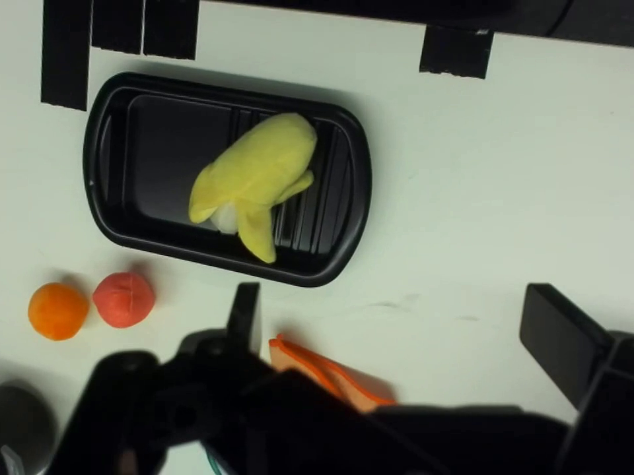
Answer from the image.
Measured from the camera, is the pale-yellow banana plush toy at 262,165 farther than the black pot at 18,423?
No.
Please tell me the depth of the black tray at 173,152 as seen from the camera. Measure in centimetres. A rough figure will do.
43 cm.
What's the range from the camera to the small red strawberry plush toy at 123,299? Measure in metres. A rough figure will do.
0.43 m.
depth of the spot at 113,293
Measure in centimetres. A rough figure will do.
43 cm.
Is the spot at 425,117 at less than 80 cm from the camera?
Yes.
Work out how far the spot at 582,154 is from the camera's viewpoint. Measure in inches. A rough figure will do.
15 in.
